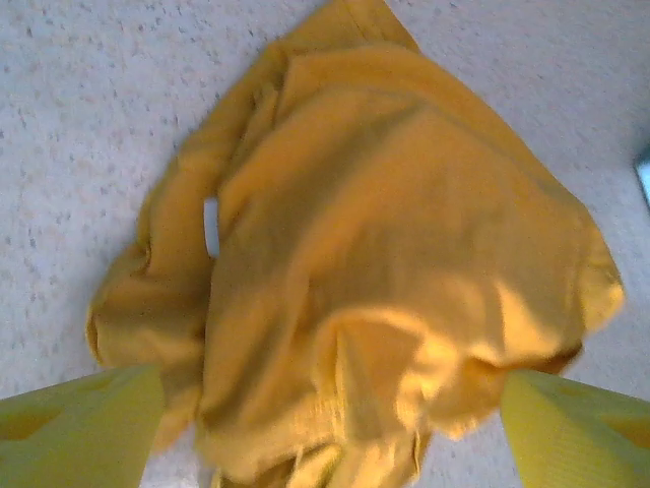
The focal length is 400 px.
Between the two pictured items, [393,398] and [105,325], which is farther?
[393,398]

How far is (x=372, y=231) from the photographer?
0.652 ft

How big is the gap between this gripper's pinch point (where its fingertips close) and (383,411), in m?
0.11

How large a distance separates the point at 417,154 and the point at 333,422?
14.6 cm

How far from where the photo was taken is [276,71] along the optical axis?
0.23 m

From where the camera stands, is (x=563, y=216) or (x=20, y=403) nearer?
(x=20, y=403)

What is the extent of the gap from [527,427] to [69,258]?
0.20m

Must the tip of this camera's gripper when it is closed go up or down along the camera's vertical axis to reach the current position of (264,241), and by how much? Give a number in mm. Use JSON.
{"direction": "up", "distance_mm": 35}

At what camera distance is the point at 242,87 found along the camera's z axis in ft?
0.74

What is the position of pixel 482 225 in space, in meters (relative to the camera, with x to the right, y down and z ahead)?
(0.091, -0.011, 0.228)

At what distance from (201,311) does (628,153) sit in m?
0.46

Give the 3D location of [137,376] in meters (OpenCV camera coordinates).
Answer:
(-0.040, 0.028, 0.084)

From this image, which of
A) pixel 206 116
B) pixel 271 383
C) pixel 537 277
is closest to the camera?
pixel 271 383

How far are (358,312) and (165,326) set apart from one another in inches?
3.44

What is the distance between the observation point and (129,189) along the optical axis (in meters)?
0.20

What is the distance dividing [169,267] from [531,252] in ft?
0.71

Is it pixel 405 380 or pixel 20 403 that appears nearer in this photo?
pixel 20 403

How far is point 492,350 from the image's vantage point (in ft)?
0.74

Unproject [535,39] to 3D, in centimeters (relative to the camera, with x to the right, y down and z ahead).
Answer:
(18.8, -18.2, 34.8)

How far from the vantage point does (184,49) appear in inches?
8.54

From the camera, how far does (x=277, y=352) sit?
17.3 centimetres

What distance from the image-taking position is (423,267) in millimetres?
197

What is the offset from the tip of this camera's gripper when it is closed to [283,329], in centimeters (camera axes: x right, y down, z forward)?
(-1.9, 0.4, 8.1)

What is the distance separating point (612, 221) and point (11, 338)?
0.50 metres

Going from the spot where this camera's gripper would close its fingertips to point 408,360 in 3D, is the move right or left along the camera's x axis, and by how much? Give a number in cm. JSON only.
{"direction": "right", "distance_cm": 4.0}

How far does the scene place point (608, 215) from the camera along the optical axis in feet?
1.31

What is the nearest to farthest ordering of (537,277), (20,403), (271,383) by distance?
(20,403)
(271,383)
(537,277)
